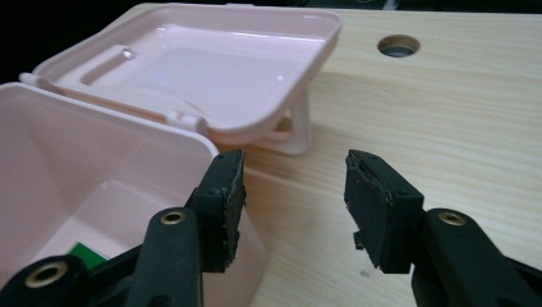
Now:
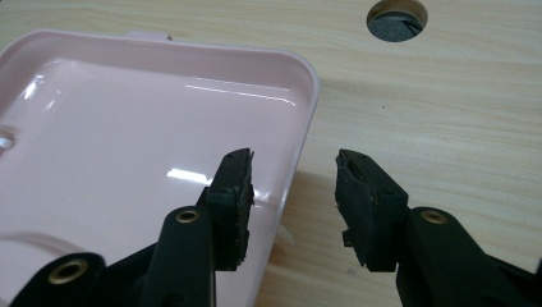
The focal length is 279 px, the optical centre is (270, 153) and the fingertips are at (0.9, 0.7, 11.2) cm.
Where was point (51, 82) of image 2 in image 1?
[163, 39]
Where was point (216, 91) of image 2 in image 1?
[269, 38]
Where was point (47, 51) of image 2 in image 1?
[168, 18]
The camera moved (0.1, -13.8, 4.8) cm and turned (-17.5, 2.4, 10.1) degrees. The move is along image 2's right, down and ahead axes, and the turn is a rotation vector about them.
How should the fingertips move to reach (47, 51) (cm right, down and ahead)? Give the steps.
In image 1: (168, 18)
Lens distortion: small
With the camera's turn undone = (168, 18) rotated by (17.5, -2.4, -10.1) degrees = (93, -85)
Shift in y = -85 - 51 = -136 px
Pixels from centre = -85 - 153 = -238 px
Depth = (focal length * move down - pixels from centre * move ahead) / shift = (279 * (-13.8) - (-238) * 4.8) / (-136) = (-3850.2 - (-1142.4)) / (-136) = -2707.8 / (-136) = 19.9 cm
Right of the camera ~ -16.1 cm
Down from the camera ~ -7.3 cm
From the fingertips = (right, down, depth) - fingertips = (-16.1, -7.3, 19.9) - (0.9, 0.7, 11.2) = (-17.0, -8.0, 8.7) cm
Between the fingers? no
